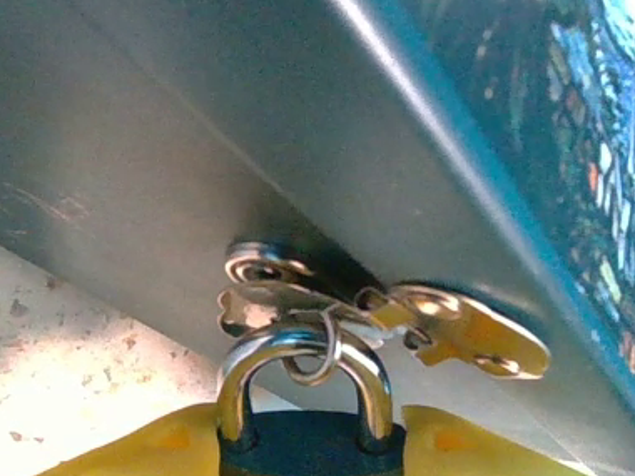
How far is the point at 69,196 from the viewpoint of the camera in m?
0.08

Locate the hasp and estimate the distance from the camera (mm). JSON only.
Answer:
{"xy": [268, 263], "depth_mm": 76}

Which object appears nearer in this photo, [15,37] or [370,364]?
[15,37]

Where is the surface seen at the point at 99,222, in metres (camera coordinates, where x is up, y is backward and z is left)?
(0.002, -0.085, 0.029)

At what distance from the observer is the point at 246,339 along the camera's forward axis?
84 millimetres

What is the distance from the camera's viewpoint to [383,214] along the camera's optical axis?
2.39 inches

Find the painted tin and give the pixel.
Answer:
(605, 57)

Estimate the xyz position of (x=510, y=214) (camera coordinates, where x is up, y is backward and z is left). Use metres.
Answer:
(0.002, -0.058, -0.017)

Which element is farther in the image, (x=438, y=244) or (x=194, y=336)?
(x=194, y=336)

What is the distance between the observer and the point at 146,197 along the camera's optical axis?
7.4 centimetres

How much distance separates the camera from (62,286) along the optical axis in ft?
0.37

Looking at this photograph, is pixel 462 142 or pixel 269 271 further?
pixel 269 271

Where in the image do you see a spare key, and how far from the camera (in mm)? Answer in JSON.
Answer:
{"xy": [463, 329], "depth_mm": 75}

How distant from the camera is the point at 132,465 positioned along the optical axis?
0.242ft

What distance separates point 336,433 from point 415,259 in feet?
0.11

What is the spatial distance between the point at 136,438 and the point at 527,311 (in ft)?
0.16

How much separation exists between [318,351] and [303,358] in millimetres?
11

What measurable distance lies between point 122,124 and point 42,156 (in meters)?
0.02

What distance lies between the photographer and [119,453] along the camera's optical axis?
3.02 inches

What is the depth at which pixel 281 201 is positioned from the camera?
0.07 m
